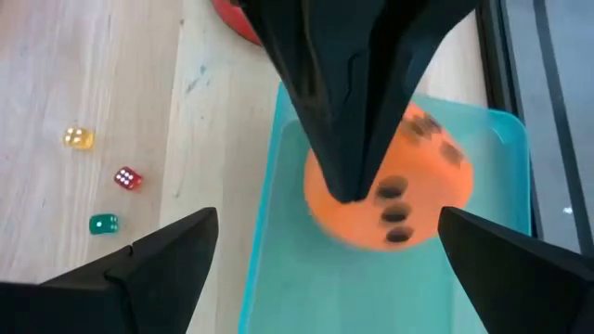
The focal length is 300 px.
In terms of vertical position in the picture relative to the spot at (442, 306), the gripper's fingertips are further up.
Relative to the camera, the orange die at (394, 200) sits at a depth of 0.167 m.
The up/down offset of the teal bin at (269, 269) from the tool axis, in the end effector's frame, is 0.103 m down.
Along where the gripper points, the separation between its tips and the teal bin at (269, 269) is 0.098 m.
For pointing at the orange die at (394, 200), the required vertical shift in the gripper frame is down.
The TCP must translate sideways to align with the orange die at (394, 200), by 0.042 m right.
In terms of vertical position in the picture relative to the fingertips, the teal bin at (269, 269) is further down.
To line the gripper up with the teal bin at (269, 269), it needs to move 0.035 m left.
